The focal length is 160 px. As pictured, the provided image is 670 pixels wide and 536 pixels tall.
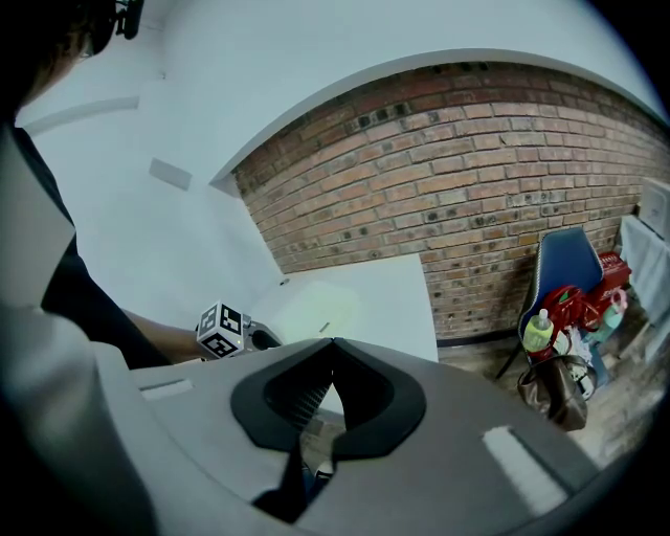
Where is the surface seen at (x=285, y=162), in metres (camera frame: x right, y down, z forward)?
(-0.229, -0.442, 0.613)

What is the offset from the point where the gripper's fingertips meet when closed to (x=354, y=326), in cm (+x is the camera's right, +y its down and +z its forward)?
(5.8, 13.4, 34.0)

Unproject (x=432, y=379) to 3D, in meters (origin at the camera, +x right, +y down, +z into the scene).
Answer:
(0.043, 0.052, 0.054)

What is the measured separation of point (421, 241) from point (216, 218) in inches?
38.40

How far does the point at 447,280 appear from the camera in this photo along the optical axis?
2.175ft

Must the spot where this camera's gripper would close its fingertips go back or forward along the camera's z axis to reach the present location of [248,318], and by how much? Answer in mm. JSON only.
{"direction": "forward", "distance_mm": 191}

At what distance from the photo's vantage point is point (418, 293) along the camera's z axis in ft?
1.490

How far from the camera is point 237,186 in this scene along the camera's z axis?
75.2cm

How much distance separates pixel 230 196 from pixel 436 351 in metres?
1.070

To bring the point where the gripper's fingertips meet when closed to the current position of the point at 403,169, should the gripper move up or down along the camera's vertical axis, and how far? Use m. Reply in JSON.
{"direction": "up", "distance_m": 0.393}

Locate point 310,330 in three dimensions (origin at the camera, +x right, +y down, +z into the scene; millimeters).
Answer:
(-88, 223, 494)

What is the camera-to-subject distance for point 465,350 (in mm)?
842

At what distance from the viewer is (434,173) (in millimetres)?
469

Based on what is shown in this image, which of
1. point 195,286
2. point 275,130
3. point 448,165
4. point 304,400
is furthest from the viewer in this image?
point 195,286

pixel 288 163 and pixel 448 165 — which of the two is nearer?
pixel 448 165

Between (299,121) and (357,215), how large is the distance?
45.7 centimetres

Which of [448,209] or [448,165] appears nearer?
[448,165]

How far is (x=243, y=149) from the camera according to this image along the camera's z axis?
49.1cm

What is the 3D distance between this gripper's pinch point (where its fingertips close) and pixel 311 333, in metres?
0.418

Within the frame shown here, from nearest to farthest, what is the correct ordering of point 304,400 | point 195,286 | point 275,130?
point 304,400 < point 275,130 < point 195,286

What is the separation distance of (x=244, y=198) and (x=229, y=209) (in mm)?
106

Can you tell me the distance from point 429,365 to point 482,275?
2.702ft

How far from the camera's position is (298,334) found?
49.1 cm

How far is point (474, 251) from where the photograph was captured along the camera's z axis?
0.552 m

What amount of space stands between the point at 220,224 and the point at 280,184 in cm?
36.9

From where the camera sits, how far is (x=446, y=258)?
613 mm

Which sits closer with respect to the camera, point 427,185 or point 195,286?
point 427,185
